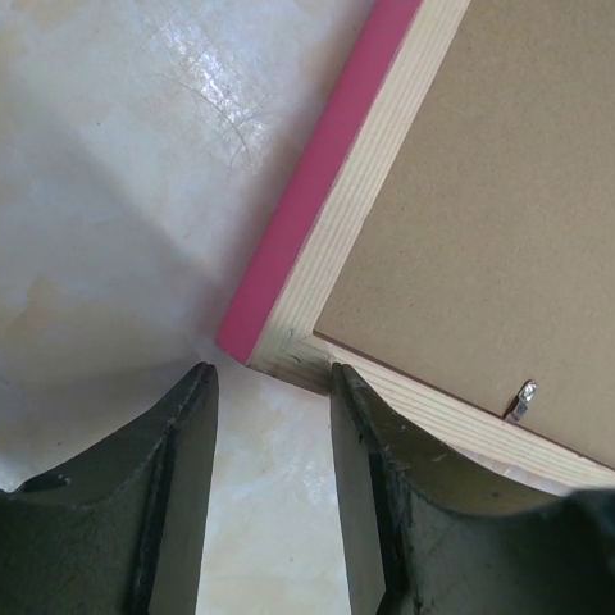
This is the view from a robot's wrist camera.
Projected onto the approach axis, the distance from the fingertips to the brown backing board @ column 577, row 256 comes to 0.067 m.
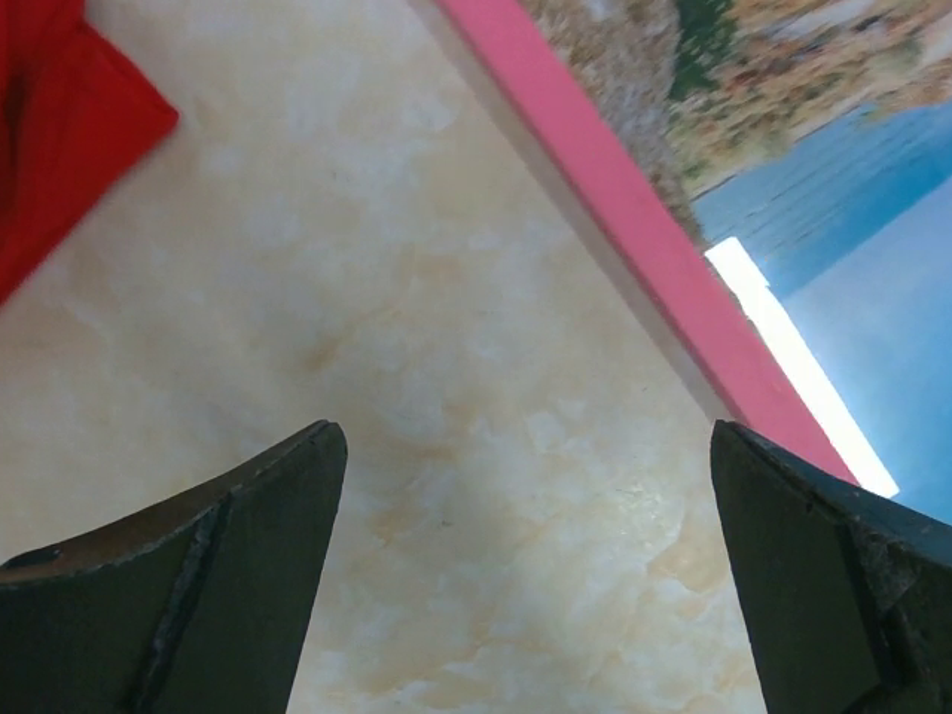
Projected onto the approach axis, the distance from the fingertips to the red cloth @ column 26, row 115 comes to 0.120 m.
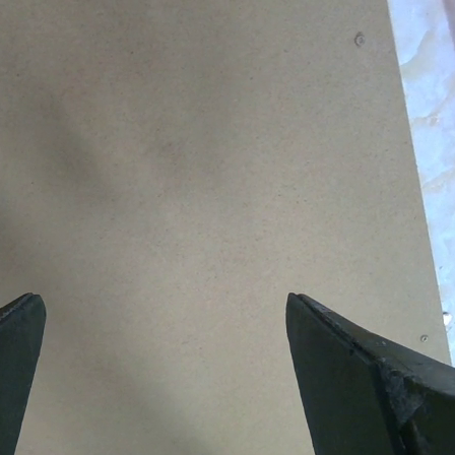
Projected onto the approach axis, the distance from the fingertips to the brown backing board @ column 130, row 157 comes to 0.072 m.
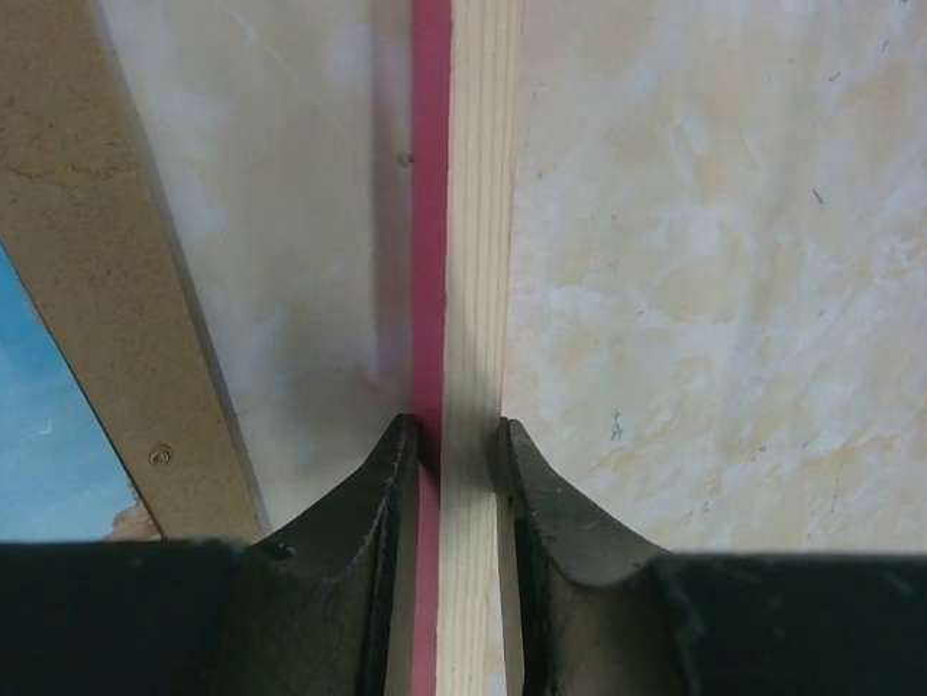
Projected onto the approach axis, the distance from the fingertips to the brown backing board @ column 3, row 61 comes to 0.016 m.
